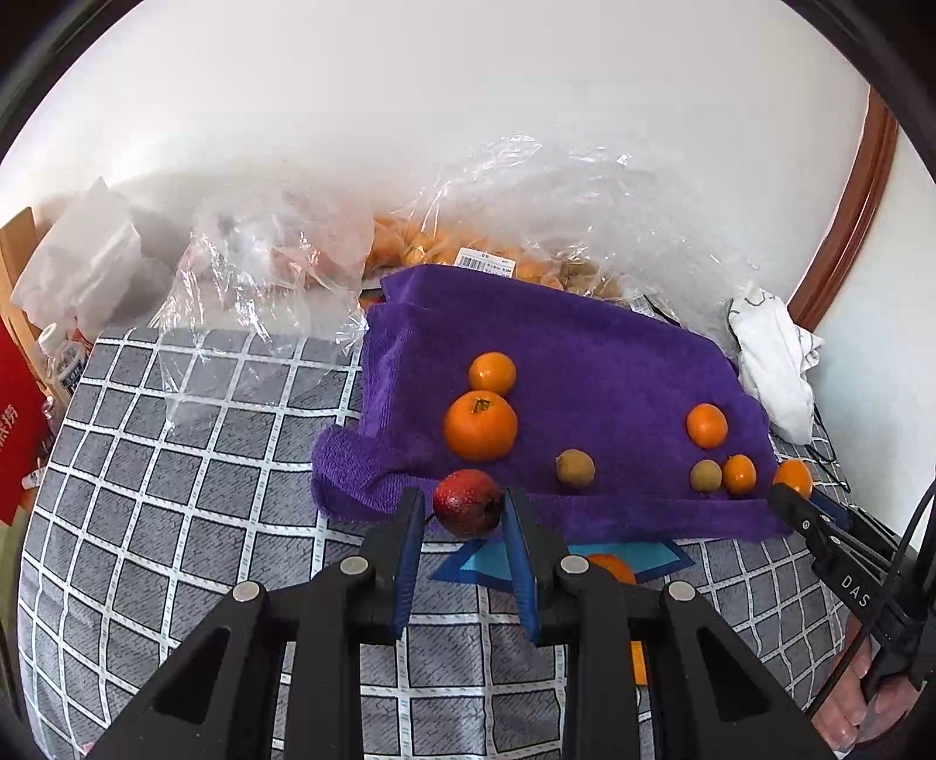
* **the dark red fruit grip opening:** 2.4cm
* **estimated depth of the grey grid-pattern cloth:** 16.0cm
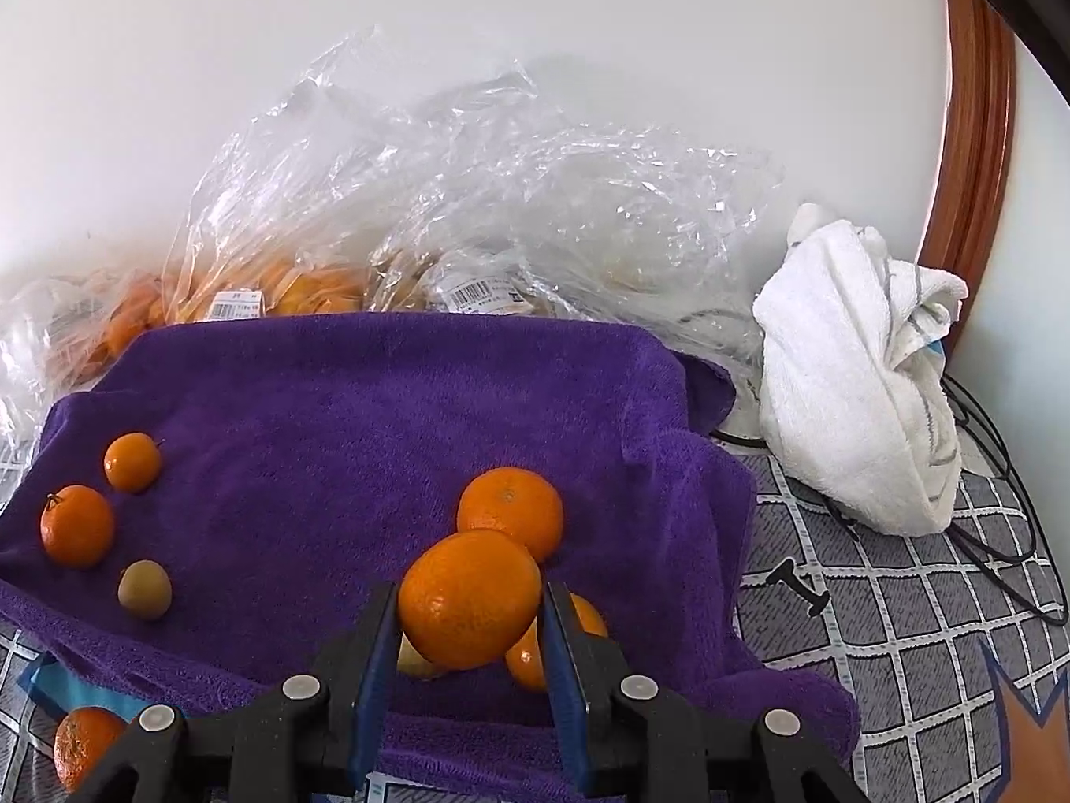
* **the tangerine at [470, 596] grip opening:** 3.4cm
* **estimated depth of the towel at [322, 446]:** 23.4cm
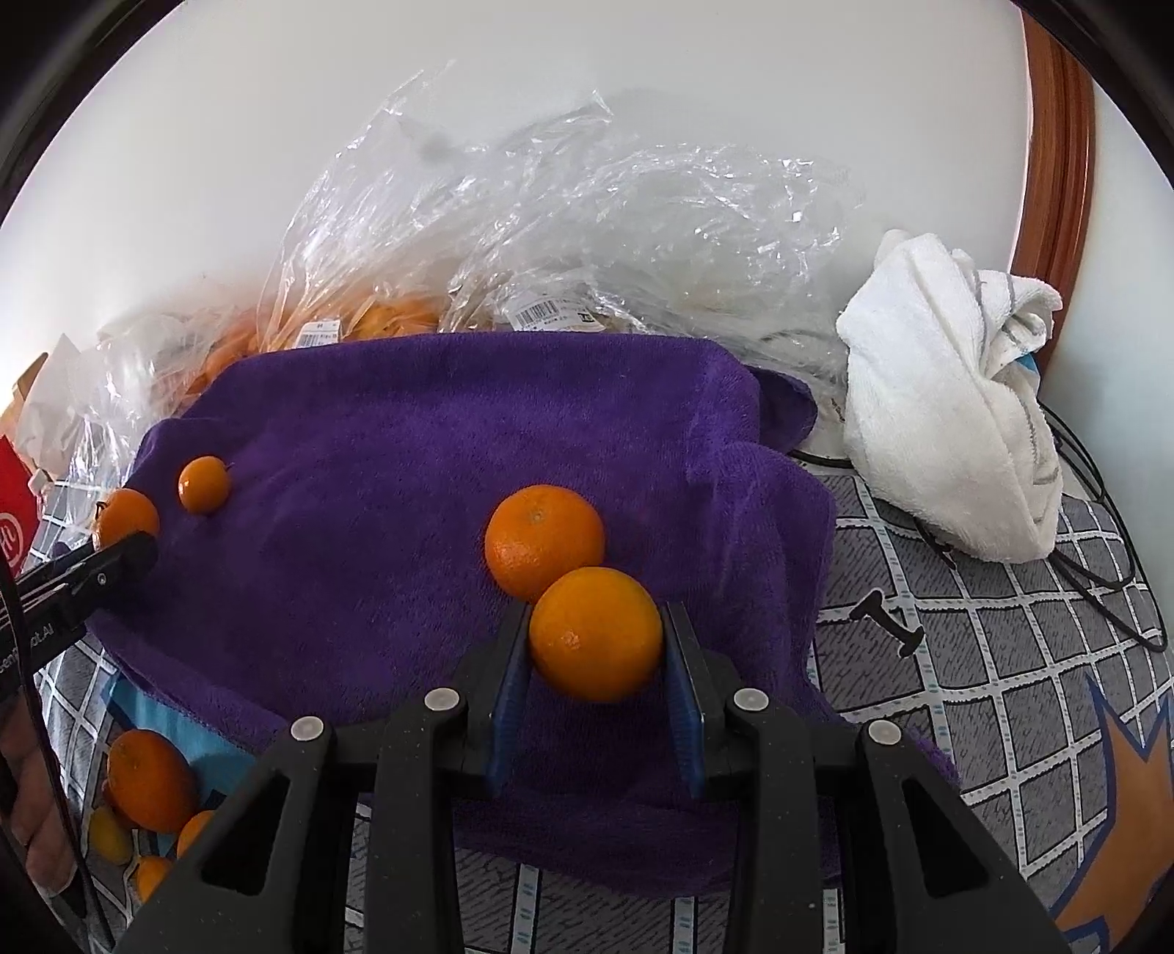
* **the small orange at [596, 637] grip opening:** 3.1cm
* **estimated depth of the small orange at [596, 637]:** 9.8cm
